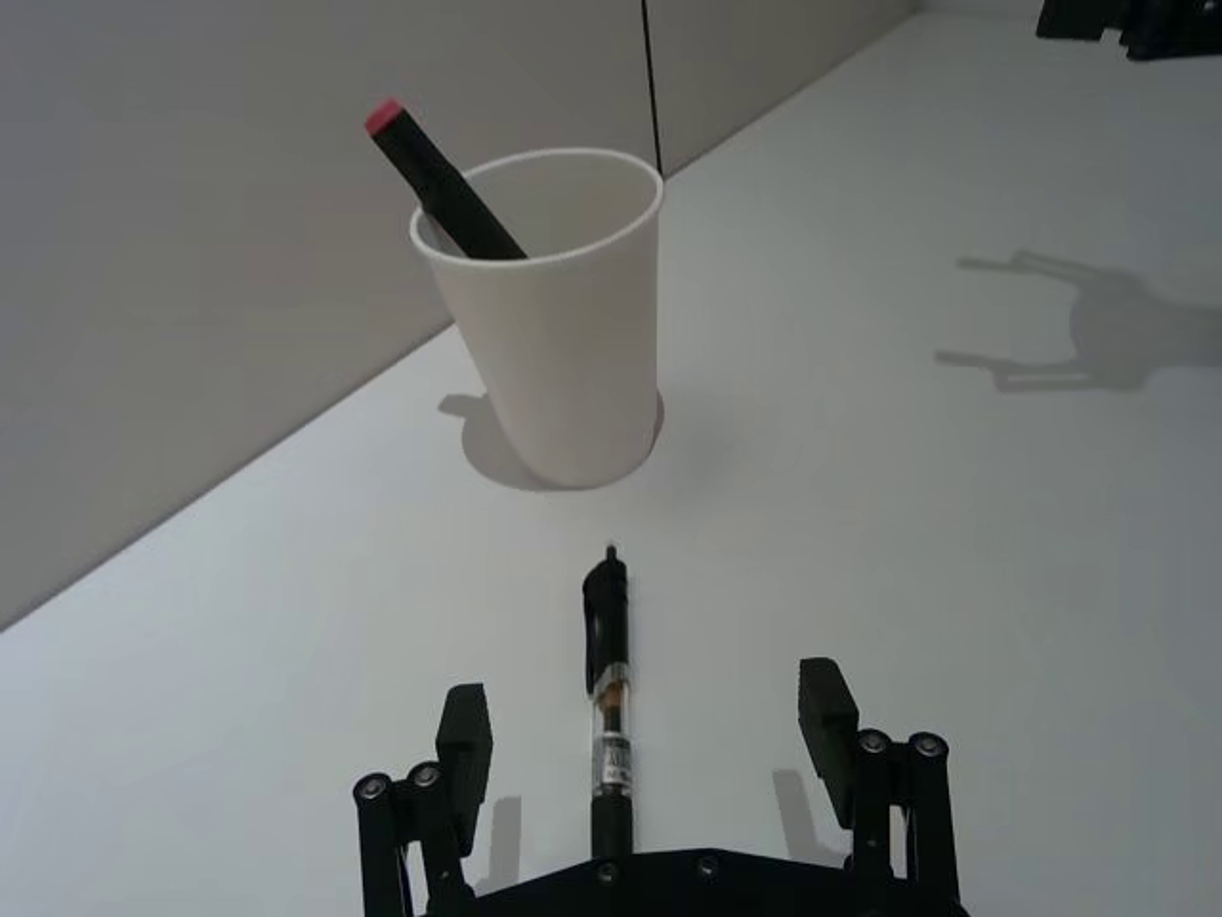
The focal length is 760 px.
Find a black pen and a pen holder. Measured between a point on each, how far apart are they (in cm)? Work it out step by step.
Black pen: pixel (604, 690), depth ≈ 24.4 cm
Pen holder: pixel (552, 318), depth ≈ 25.2 cm
Offset in the image plane ≈ 12.3 cm
Depth offset = 25.2 − 24.4 = 0.8 cm
Distance = √(offset in the image plane² + depth offset²) = √(12.3² + 0.8²) = 12.3 cm
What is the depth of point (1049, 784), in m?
0.22
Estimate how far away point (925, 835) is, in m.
0.14
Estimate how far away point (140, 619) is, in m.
0.29
